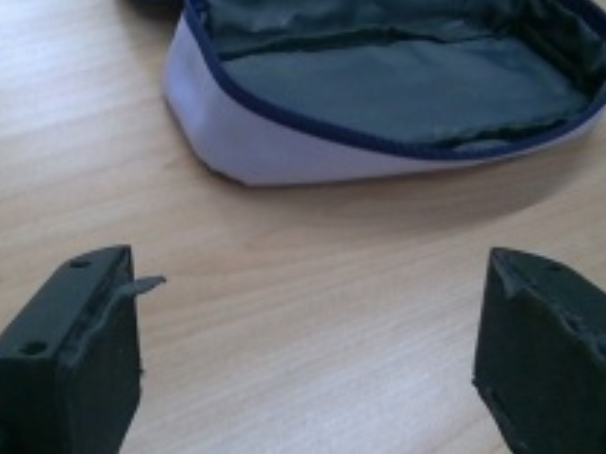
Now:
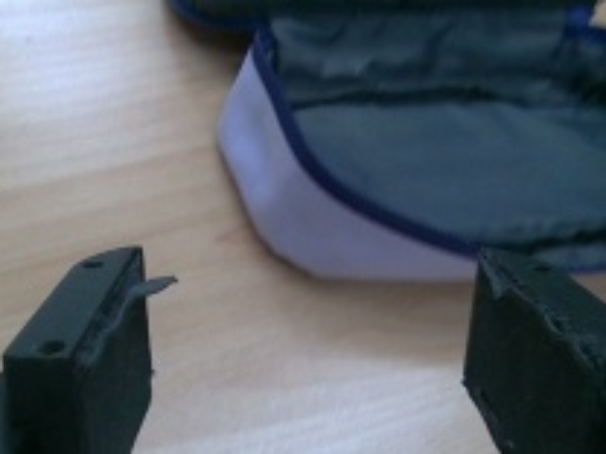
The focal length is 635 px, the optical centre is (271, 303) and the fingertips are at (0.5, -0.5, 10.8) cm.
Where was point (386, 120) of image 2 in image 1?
[312, 62]
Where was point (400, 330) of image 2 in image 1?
[327, 224]
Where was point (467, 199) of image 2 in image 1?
[386, 116]
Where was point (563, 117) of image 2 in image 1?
[477, 48]
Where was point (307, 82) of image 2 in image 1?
[239, 37]
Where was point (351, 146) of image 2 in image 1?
[282, 86]
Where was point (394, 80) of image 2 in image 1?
[318, 29]
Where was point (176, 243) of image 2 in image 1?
[129, 172]
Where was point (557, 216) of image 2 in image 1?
[466, 124]
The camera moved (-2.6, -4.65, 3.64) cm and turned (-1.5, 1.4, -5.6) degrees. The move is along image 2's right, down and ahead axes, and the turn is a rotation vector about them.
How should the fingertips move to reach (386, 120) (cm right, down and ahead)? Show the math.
Match in image 1: (312, 62)
Lens distortion: small
With the camera's turn undone = (312, 62) rotated by (1.5, -1.4, 5.6) degrees = (321, 48)
Disparity in y = 48 − 120 = -72 px
Pixels from centre = 48 − 303 = -255 px
Depth = (focal length × move down − pixels from centre × move ahead) / disparity = (635 × (-4.65) − (-255) × 3.64) / (-72) = (-2952.75 − (-928.2)) / (-72) = -2024.55 / (-72) = 28.1 cm
Right of the camera = (x − centre x) × depth / focal length = (386 − 271) × 28.1 / 635 = 5.1 cm
Down from the camera = (y − centre y) × depth / focal length = (120 − 303) × 28.1 / 635 = -8.1 cm
Offset = (right, down, depth) − fingertips = (5.1, -8.1, 28.1) − (0.5, -0.5, 10.8) = (4.6, -7.6, 17.3) cm
If I closed now, would that point be between the fingertips? no
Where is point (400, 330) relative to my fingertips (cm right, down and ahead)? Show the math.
Match in image 1: (327, 224)
Lens distortion: small
With the camera's turn undone = (327, 224) rotated by (1.5, -1.4, 5.6) degrees = (320, 212)
Disparity in y = 212 − 330 = -118 px
Pixels from centre = 212 − 303 = -91 px
Depth = (focal length × move down − pixels from centre × move ahead) / disparity = (635 × (-4.65) − (-91) × 3.64) / (-118) = (-2952.75 − (-331.24)) / (-118) = -2621.51 / (-118) = 22.2 cm
Right of the camera = (x − centre x) × depth / focal length = (400 − 271) × 22.2 / 635 = 4.5 cm
Down from the camera = (y − centre y) × depth / focal length = (330 − 303) × 22.2 / 635 = 0.9 cm
Offset = (right, down, depth) − fingertips = (4.5, 0.9, 22.2) − (0.5, -0.5, 10.8) = (4.0, 1.4, 11.4) cm
If I closed now, would that point be between the fingertips? no
